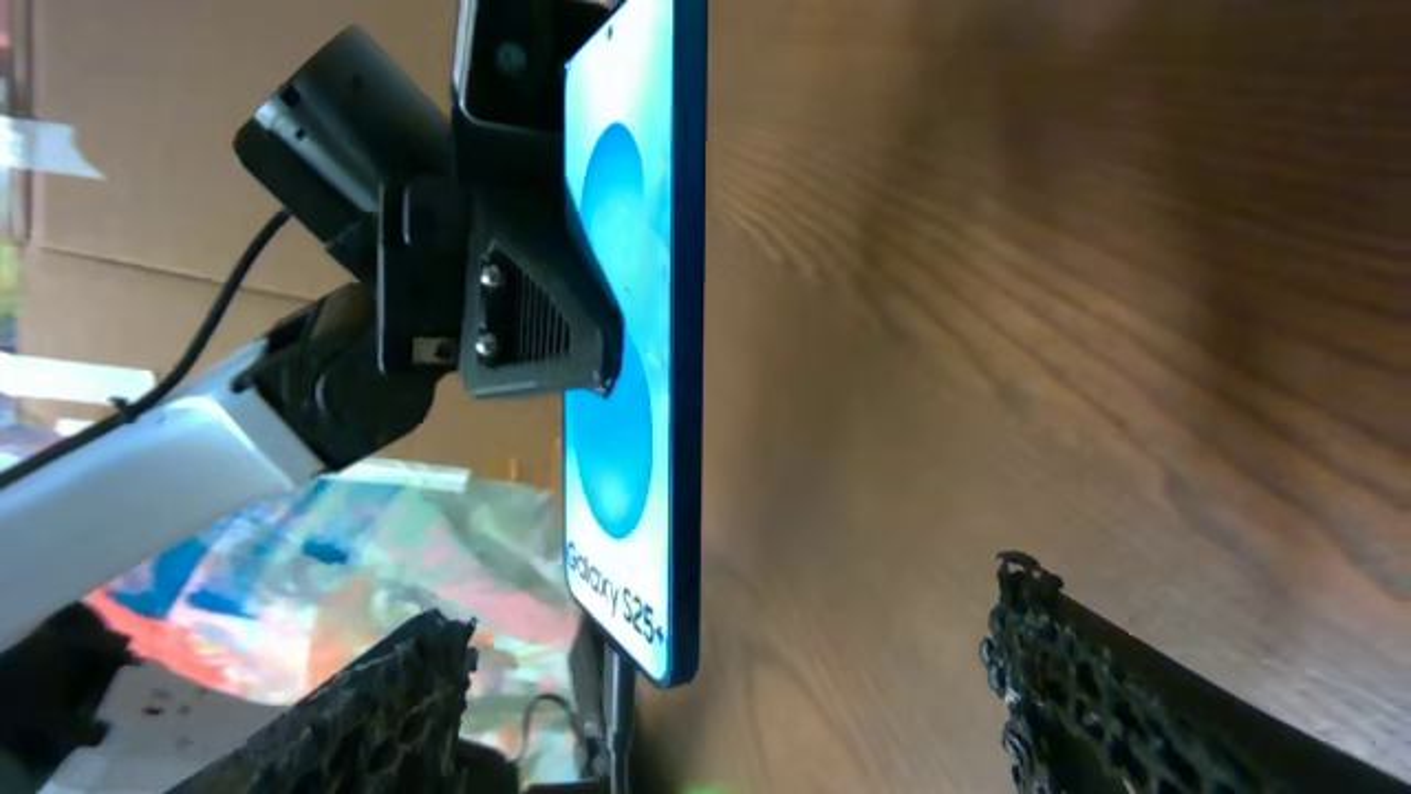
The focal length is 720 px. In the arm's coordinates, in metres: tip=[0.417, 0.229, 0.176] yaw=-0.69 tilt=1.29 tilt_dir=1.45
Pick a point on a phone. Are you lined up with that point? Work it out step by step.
Phone: pixel (633, 91)
Where the gripper would land if it went straight down: (1390, 723)
Error right in the picture ≈ -0.010 m
Error up in the picture ≈ 0.117 m
Picture right, in the arm's axes = (cos(yaw), sin(yaw)) = (cos(-0.69), sin(-0.69)) = (0.771, -0.637)
Picture up, in the arm's axes = (-sin(yaw), cos(yaw)) = (0.637, 0.771)
Move = error right × picture right + error up × picture up = -0.010 × (0.771, -0.637) + 0.117 × (0.637, 0.771) = (0.067, 0.097) m
Goal = tip + move = (0.417, 0.229) + (0.067, 0.097) = (0.484, 0.326) m
Distance to move = √(0.067² + 0.097²) = 0.118 m
Lined up (within 0.02 m)? 0.118 ≥ 0.02, so no
